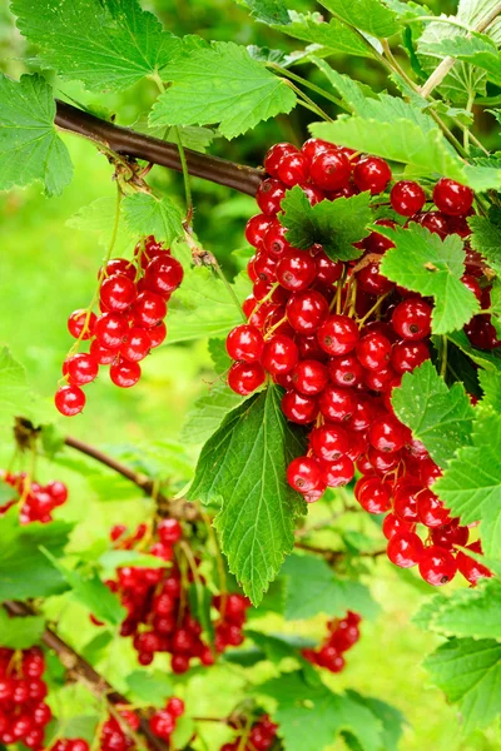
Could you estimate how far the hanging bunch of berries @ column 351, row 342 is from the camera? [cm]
I'd say 30.6 centimetres.
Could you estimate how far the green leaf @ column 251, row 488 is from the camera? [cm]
I'd say 32.7 centimetres.
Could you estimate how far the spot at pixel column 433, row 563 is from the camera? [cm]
I'd say 30.7 centimetres.
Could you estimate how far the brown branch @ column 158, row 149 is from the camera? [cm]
I'd say 33.6 centimetres.
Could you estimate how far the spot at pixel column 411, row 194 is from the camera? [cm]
I'd say 30.9 centimetres.
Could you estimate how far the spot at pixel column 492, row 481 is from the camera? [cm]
I'd say 29.2 centimetres.
